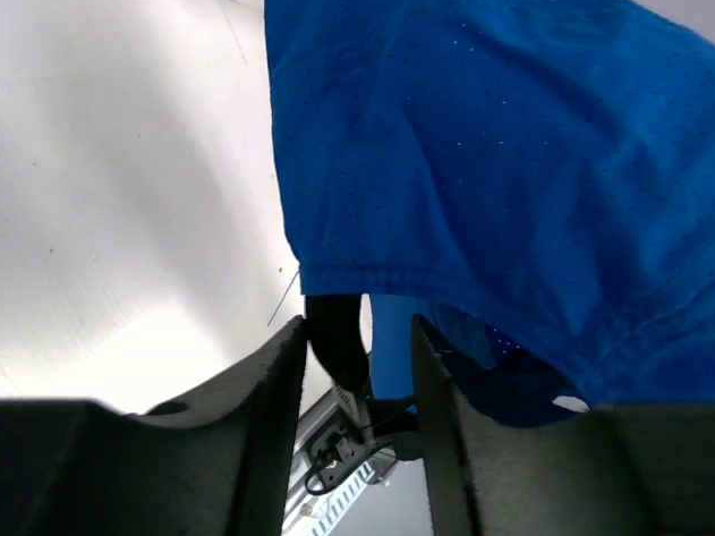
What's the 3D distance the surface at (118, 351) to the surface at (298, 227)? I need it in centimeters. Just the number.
29.8
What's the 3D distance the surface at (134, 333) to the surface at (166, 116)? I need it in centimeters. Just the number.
19.2
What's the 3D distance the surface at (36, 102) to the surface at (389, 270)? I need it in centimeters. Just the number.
33.7
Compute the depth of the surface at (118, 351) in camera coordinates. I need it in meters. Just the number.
0.359
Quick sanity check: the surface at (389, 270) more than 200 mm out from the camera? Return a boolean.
false
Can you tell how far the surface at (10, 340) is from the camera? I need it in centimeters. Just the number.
30.9
